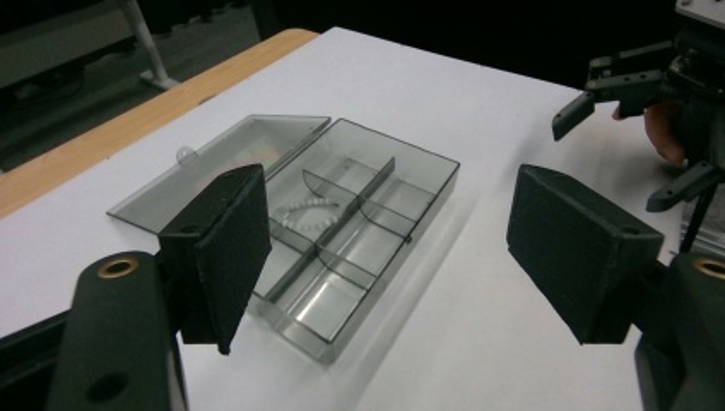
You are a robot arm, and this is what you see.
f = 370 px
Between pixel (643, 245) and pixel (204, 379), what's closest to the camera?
Pixel (643, 245)
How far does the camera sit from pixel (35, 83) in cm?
164.0 centimeters
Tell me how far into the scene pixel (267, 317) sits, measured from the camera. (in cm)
25.0 centimeters
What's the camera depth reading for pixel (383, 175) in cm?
34.3 centimeters
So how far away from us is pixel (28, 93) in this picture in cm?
163.9 centimeters
